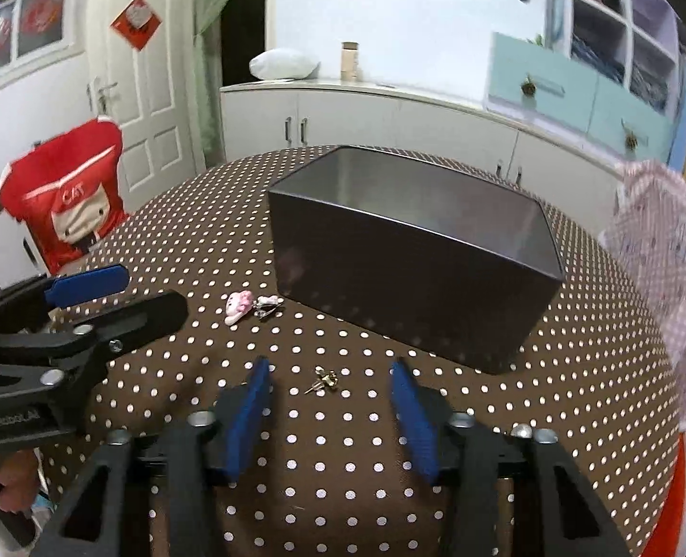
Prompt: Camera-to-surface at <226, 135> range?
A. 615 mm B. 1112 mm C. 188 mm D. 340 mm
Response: B

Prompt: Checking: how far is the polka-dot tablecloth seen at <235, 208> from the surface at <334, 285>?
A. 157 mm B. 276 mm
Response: A

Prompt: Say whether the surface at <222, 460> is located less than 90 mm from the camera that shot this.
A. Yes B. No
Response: A

